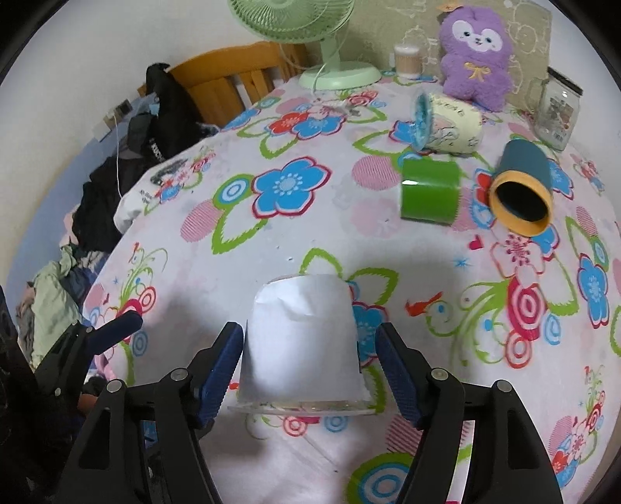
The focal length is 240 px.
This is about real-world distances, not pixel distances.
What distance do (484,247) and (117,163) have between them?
118.5 centimetres

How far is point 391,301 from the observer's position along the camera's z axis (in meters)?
0.164

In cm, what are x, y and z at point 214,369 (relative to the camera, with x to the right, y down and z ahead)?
(-3.5, 3.9, 7.9)

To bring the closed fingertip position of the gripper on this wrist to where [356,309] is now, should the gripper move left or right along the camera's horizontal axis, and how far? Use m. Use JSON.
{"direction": "right", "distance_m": 0.034}

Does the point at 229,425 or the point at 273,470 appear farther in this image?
the point at 229,425

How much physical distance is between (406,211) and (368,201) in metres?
0.046

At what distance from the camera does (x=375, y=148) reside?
24.5cm

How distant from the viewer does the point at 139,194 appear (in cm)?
43.2

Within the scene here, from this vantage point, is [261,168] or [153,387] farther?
[261,168]

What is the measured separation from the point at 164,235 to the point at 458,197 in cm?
30.8

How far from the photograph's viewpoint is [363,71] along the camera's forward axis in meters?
0.344

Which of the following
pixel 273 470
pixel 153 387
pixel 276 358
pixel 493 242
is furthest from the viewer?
pixel 493 242

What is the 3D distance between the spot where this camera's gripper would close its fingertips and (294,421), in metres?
0.072

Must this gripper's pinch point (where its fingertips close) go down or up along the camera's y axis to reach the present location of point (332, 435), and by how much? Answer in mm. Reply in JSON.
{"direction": "down", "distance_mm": 76}

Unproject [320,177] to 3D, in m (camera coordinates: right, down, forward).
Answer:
(0.013, -0.093, 0.238)

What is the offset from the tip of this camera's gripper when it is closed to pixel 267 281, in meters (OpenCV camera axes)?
(-0.035, -0.024, 0.065)

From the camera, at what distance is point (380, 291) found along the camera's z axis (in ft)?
0.557

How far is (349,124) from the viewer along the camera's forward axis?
280 millimetres

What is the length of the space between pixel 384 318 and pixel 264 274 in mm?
102

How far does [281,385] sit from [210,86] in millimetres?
920

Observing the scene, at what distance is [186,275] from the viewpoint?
218 mm

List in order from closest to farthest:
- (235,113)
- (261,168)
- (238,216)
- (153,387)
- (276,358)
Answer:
(153,387), (276,358), (238,216), (261,168), (235,113)

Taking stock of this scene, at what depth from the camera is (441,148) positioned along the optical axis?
0.686ft

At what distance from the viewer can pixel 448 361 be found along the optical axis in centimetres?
13.4

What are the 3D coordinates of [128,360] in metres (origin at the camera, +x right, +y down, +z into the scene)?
(-0.190, 0.100, 0.185)

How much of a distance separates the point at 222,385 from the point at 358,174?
22.1cm

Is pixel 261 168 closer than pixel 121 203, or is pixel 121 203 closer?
pixel 261 168
